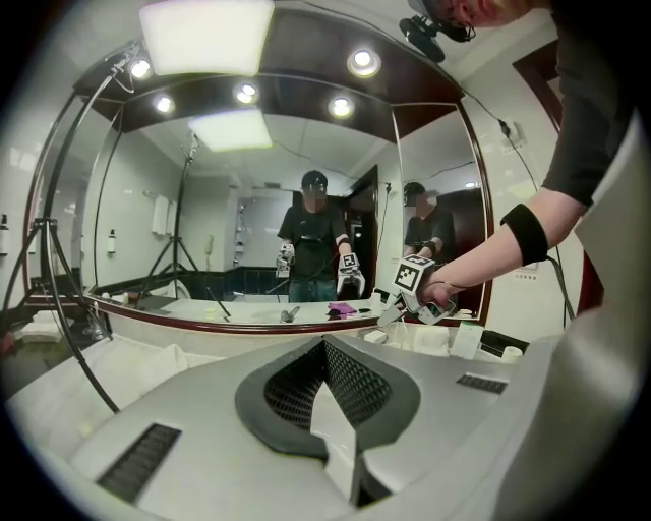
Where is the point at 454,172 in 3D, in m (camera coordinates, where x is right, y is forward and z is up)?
(0.717, 0.619, 0.462)

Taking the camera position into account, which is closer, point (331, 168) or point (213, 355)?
point (213, 355)

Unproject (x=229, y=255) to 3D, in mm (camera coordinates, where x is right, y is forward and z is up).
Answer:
(-1260, 1892, 15)

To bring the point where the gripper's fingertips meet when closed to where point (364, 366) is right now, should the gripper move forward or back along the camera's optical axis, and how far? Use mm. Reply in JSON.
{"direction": "back", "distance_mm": 44}

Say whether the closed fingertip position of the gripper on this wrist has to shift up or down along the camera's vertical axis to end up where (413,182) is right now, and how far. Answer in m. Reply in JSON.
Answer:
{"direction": "up", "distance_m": 0.557}

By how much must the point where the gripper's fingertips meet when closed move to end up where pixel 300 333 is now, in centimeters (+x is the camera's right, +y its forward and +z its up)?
(-8.0, 36.1, -19.8)

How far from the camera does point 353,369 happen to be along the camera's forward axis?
0.072m

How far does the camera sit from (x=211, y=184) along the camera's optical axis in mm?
1576

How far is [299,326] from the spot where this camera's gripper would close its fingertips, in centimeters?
41.3

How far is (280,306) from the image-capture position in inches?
38.60

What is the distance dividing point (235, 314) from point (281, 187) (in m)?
1.932

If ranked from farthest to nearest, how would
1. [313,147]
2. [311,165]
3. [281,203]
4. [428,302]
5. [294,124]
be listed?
1. [281,203]
2. [311,165]
3. [313,147]
4. [294,124]
5. [428,302]

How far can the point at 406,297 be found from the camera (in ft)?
1.037

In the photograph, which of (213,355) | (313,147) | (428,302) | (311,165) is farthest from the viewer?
(311,165)

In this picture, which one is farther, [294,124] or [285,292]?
[285,292]

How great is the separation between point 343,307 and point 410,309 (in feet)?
2.342

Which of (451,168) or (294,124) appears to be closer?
(451,168)

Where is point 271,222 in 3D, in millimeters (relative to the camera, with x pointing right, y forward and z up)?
(-837, 2397, 566)

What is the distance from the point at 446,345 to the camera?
435 millimetres

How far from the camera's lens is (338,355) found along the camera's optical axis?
86 mm

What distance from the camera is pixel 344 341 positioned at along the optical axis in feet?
0.321

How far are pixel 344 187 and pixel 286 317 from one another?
180.6cm

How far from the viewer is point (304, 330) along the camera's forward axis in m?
0.475

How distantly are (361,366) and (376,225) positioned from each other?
4.222ft

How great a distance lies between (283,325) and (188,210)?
2.002 meters

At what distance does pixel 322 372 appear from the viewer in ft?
0.318

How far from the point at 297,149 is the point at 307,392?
5.536 ft
